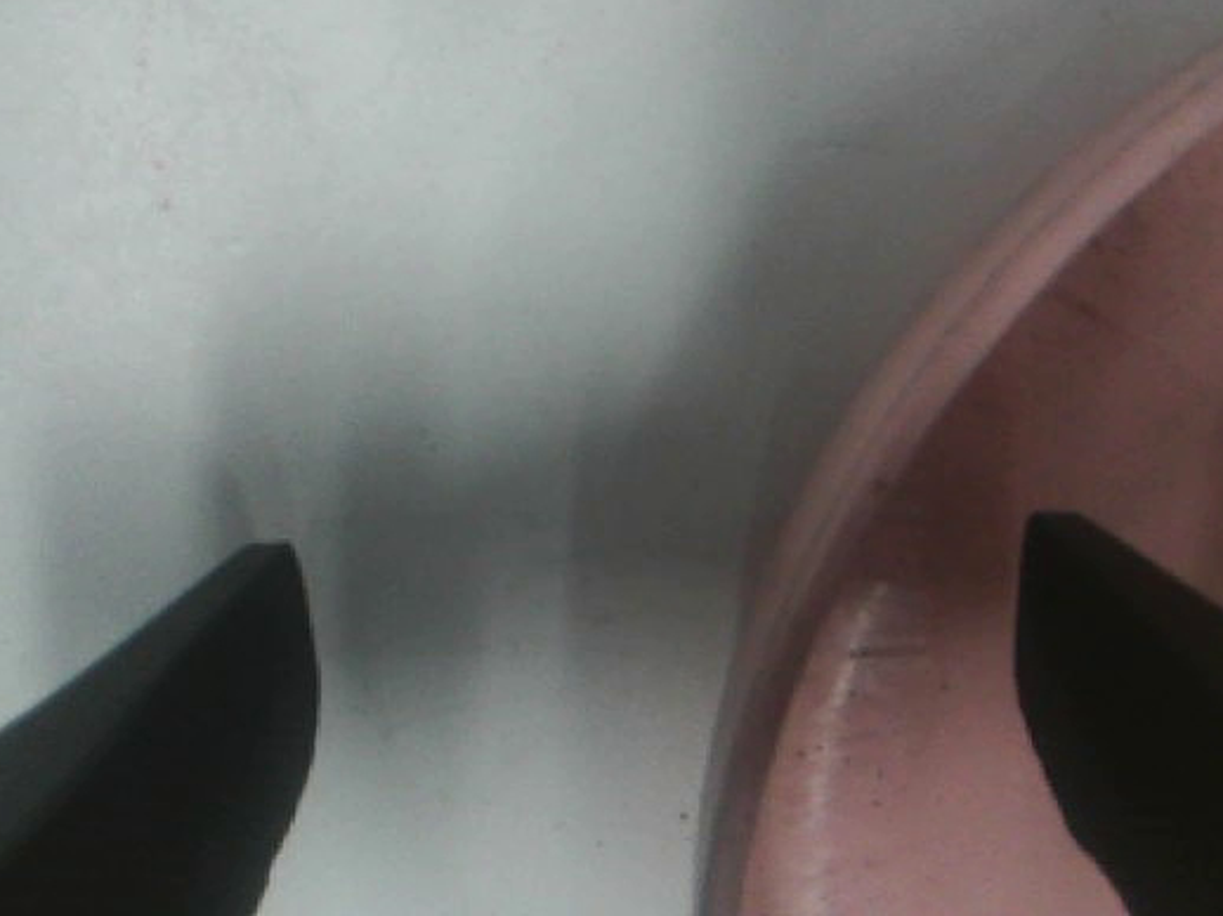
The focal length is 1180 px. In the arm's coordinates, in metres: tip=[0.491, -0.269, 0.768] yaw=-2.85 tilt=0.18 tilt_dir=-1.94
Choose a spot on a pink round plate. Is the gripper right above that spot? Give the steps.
Pink round plate: pixel (1212, 371)
Spot straight below the gripper: (638, 590)
Offset right in the picture ≈ 0.057 m
Offset up in the picture ≈ 0.025 m
Picture right, in the arm's axes = (cos(yaw), sin(yaw)) = (cos(-2.85), sin(-2.85)) = (-0.958, -0.287)
Picture up, in the arm's axes = (-sin(yaw), cos(yaw)) = (0.287, -0.958)
Move = offset right · picture right + offset up · picture up = 0.057 · (-0.958, -0.287) + 0.025 · (0.287, -0.958) = (-0.047, -0.040) m
Target = tip + move = (0.491, -0.269) + (-0.047, -0.040) = (0.444, -0.309) m
Length of the move = √((-0.047)² + (-0.040)²) = 0.062 m
Lined up (within 0.02 m)? 0.062 ≥ 0.02, so no
